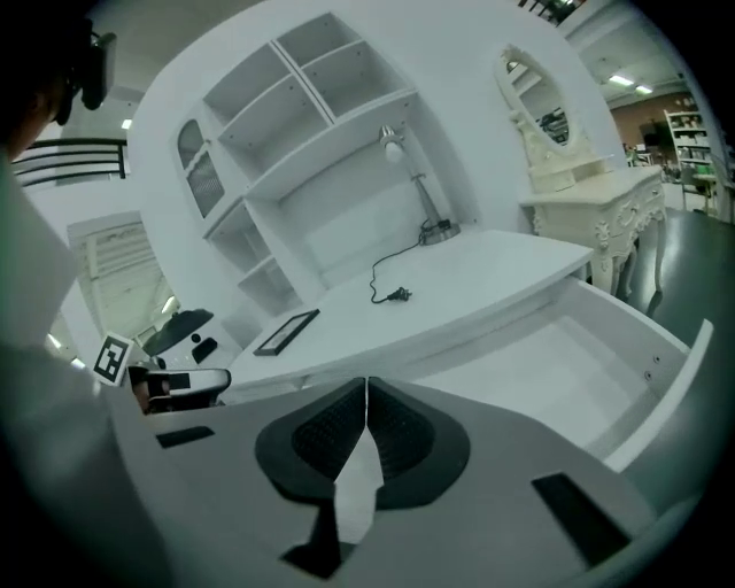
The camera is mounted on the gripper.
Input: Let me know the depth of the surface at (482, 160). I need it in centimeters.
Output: Approximately 57.3 centimeters.
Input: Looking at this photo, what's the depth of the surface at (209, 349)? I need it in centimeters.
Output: Approximately 71.8 centimeters.
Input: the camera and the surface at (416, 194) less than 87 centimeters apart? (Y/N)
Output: Y.
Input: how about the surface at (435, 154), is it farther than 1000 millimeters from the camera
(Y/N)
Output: N.
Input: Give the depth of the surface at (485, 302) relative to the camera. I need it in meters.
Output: Approximately 0.217 meters.
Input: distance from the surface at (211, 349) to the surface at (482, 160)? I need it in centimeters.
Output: Approximately 163.9 centimeters.
